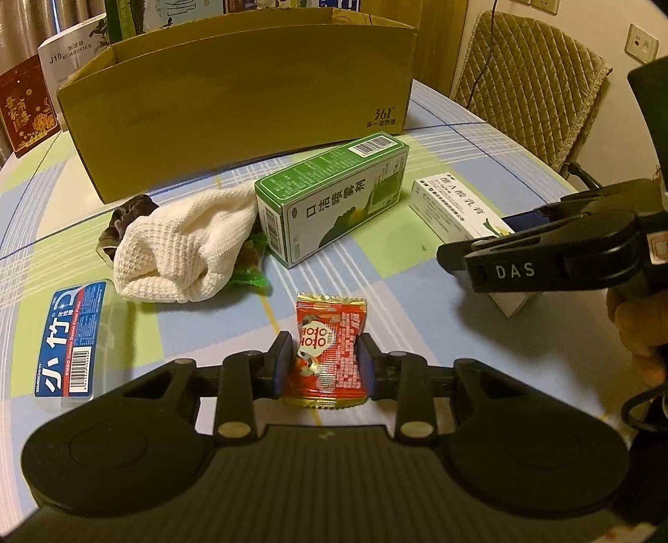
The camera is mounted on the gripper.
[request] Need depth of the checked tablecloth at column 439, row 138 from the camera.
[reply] The depth is 0.336 metres.
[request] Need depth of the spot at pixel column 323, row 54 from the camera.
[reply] The depth is 0.226 metres.
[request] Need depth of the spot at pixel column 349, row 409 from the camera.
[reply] The depth is 0.144 metres.
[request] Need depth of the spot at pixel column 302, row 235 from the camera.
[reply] The depth is 0.192 metres.
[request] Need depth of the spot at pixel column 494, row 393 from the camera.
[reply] The depth is 0.075 metres.
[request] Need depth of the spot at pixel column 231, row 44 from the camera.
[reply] The depth is 0.190 metres.
